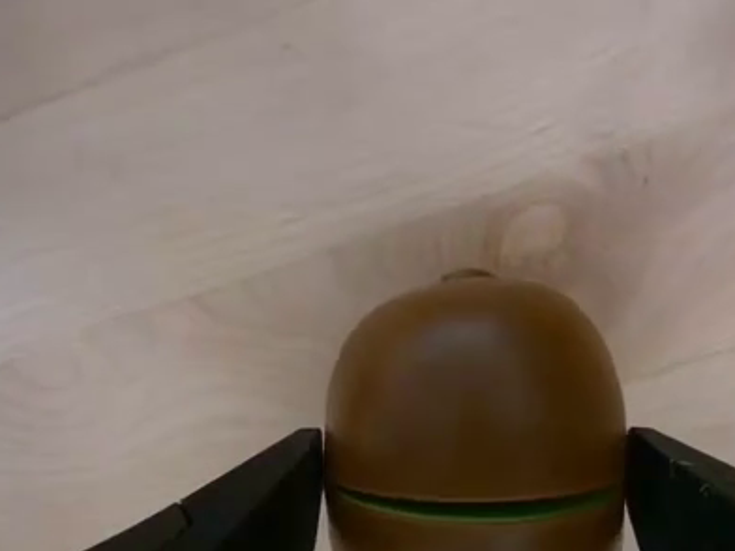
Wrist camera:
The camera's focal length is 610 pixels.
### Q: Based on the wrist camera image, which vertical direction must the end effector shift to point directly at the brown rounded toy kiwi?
Up, in its own frame.

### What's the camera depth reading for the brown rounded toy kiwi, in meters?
Roughly 0.087m.

